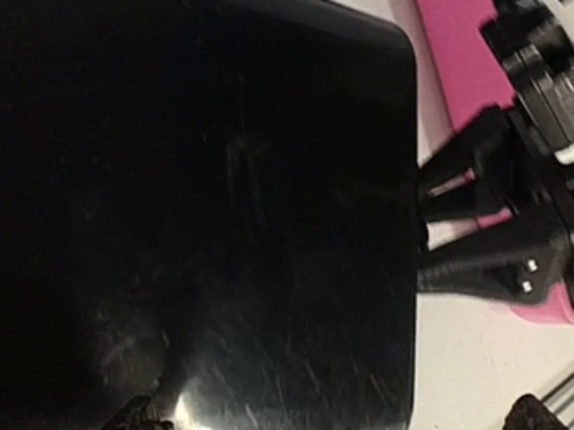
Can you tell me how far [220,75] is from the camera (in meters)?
0.171

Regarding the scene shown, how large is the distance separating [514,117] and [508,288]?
0.077 metres

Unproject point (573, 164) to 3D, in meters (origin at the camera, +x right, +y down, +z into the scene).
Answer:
(0.118, -0.019, 0.207)

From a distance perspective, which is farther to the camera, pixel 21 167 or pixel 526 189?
pixel 526 189

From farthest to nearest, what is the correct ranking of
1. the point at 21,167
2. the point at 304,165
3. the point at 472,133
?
the point at 472,133 > the point at 304,165 > the point at 21,167

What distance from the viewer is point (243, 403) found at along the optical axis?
0.165 metres

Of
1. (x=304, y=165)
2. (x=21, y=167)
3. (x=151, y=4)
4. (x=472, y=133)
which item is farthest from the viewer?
(x=472, y=133)

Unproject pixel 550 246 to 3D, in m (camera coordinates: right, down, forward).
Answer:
(0.103, 0.014, 0.200)

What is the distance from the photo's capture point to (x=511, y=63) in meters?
0.153

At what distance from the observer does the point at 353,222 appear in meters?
0.193

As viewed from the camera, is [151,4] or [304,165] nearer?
[151,4]

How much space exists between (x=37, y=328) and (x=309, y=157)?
10.2cm

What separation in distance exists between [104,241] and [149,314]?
24 mm

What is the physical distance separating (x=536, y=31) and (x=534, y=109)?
0.025 m

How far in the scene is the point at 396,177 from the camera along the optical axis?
0.204 meters

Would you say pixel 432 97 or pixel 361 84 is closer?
pixel 361 84

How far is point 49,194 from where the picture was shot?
0.143 metres

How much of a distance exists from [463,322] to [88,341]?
0.390 m

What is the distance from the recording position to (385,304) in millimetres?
196

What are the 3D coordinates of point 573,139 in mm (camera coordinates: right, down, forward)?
(101, -25, 175)

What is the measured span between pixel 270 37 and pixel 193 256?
7.8 centimetres

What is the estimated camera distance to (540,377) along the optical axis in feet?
1.703

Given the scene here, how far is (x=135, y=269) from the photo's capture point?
153mm
